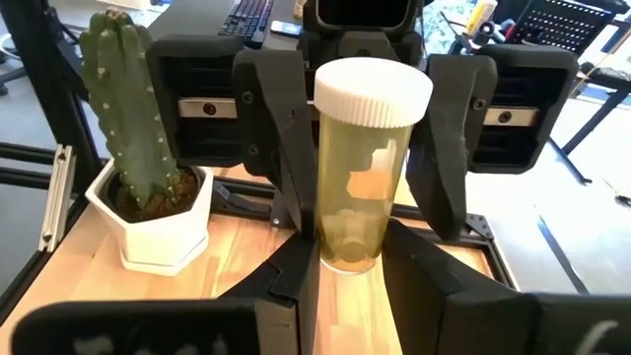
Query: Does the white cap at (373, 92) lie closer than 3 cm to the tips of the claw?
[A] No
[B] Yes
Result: [A]
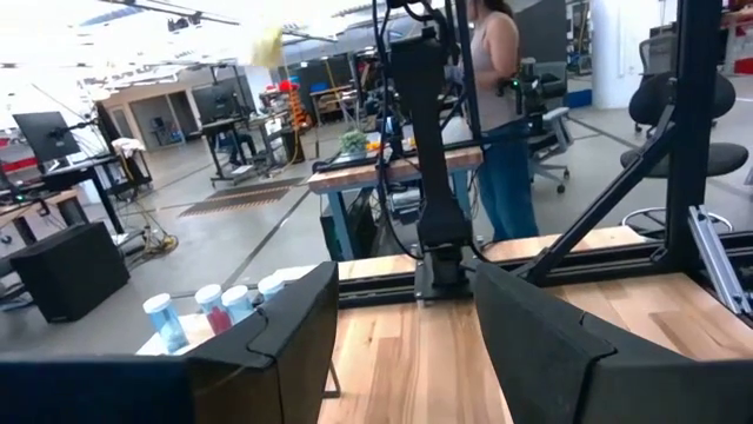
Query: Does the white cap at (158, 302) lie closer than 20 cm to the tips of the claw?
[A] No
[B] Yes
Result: [A]
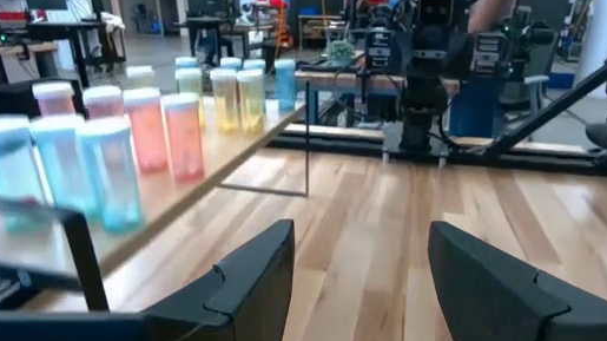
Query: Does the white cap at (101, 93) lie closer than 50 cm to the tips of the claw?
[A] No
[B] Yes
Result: [B]
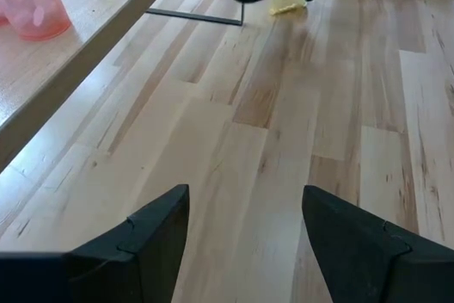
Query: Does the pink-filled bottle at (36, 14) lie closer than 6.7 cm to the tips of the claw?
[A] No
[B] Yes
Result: [A]
